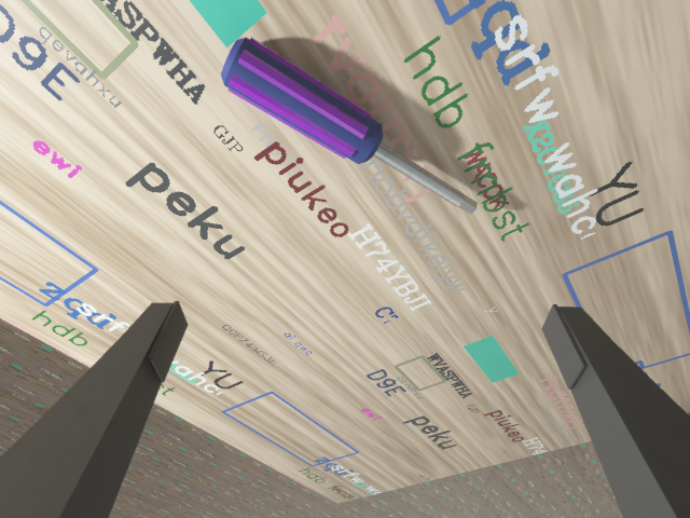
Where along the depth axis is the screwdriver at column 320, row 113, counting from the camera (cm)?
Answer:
18.7 centimetres
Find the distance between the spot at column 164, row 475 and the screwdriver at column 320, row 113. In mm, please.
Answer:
2822 millimetres
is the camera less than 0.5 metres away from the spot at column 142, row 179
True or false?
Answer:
true
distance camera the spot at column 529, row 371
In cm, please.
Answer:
35.4 centimetres
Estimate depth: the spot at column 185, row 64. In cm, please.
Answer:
19.6 centimetres
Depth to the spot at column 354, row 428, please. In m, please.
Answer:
0.424 metres
